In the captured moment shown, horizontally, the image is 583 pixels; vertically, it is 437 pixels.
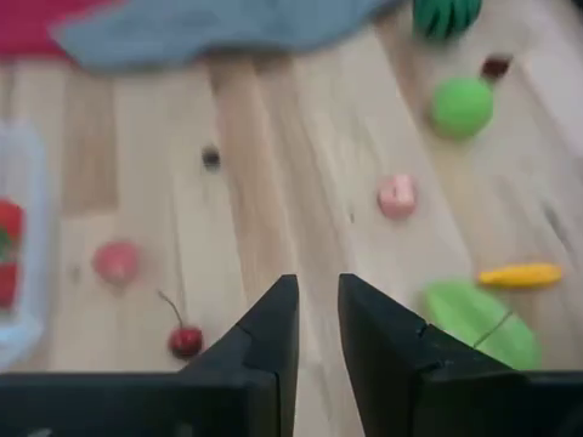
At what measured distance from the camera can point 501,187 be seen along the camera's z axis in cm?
33.8

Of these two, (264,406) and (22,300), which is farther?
(22,300)

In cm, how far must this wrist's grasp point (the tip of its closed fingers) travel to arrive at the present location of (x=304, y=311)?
18.2

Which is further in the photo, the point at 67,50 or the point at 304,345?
the point at 67,50

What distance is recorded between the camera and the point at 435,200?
0.329 metres

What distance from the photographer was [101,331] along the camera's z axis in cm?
27.1

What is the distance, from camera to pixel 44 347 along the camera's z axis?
26.5 centimetres

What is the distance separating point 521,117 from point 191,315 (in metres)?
0.342

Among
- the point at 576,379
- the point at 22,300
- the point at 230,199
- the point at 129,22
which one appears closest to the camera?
the point at 576,379

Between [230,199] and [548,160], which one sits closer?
[230,199]

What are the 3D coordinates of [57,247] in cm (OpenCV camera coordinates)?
(-18.0, 2.2, 29.6)

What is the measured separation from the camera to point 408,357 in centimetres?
6.2

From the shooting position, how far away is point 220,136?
346 mm

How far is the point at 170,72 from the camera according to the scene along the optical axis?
14.74 inches

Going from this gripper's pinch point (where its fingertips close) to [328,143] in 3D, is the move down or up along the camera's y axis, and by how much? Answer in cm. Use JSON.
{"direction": "up", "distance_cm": 8.5}

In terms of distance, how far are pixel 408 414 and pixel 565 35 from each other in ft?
1.643

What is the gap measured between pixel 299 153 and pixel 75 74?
0.228m

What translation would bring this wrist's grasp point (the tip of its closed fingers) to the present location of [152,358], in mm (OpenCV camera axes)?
(-103, 77, 157)

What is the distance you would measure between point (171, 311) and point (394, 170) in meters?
0.213

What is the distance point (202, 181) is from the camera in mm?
326

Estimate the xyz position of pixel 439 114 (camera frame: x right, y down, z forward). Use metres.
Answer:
(0.128, -0.091, 0.347)

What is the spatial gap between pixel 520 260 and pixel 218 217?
240 millimetres

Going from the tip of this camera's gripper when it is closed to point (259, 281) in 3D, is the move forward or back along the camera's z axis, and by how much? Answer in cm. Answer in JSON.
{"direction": "forward", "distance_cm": 18.4}

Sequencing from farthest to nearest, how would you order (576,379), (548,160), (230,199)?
(548,160)
(230,199)
(576,379)

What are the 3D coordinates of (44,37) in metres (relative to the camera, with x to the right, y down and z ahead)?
(-0.238, -0.175, 0.371)

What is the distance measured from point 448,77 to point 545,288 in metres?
0.213

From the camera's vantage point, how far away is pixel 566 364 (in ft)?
0.916
